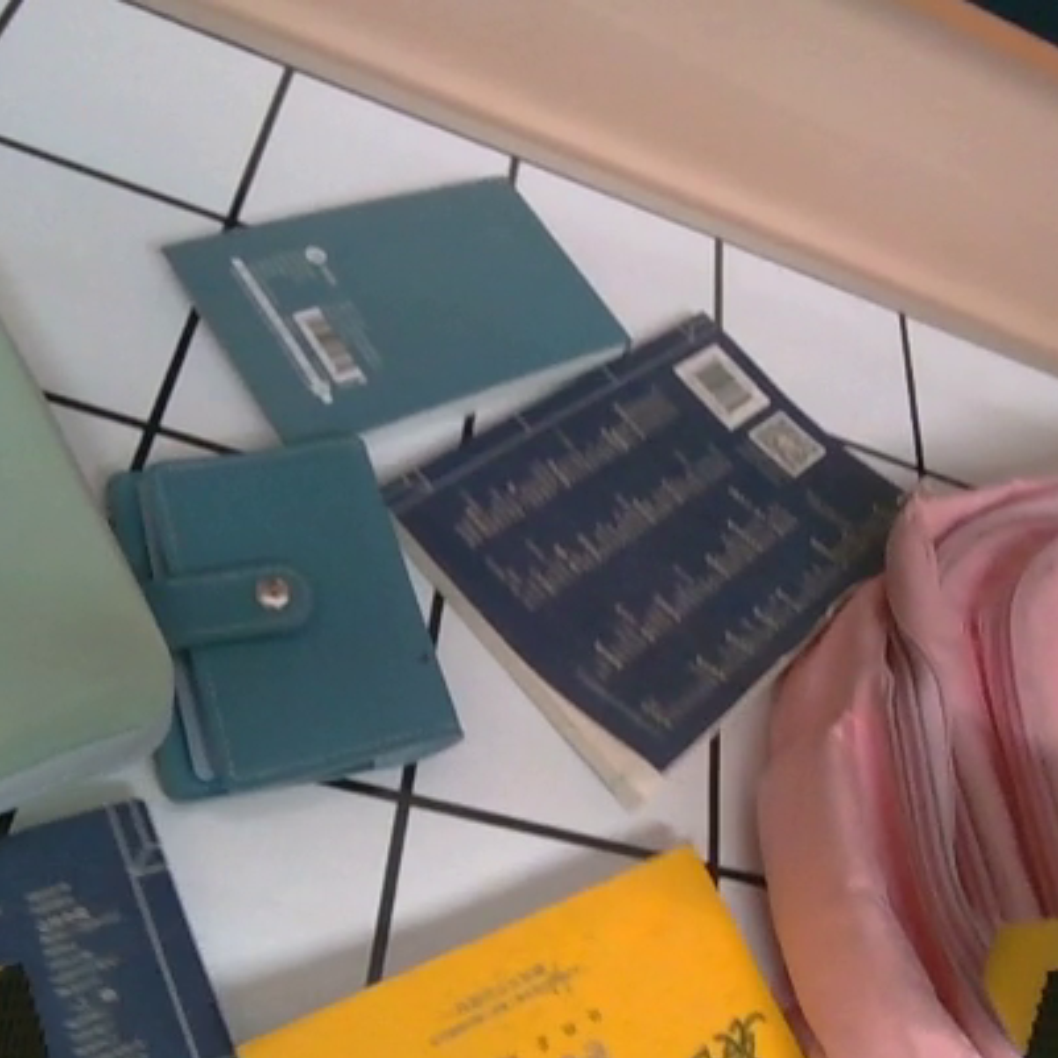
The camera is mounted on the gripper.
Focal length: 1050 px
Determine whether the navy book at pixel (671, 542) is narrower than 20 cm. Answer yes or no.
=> yes
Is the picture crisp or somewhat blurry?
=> Somewhat blurry
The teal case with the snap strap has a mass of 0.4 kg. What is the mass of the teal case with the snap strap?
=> Its mass is 0.4 kg.
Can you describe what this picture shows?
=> Several books, a teal wallet-like case with a snap strap, and a folded pink item lie on a white surface with black grid lines.
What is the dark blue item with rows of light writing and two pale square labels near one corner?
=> It is a navy book.
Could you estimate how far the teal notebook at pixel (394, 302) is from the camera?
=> approximately 37.4 cm
